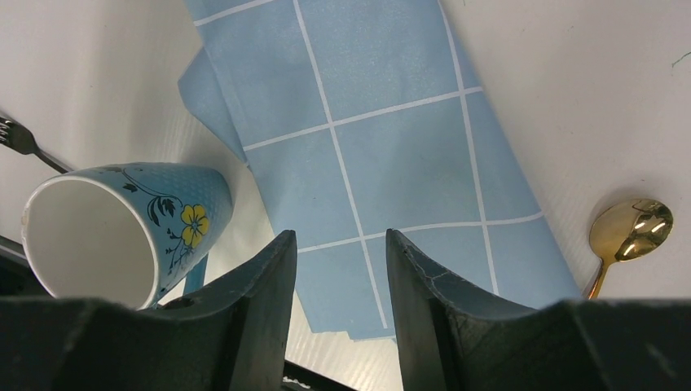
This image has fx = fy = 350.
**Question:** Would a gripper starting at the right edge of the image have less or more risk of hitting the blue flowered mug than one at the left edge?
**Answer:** less

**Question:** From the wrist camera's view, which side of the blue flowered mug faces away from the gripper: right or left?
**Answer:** left

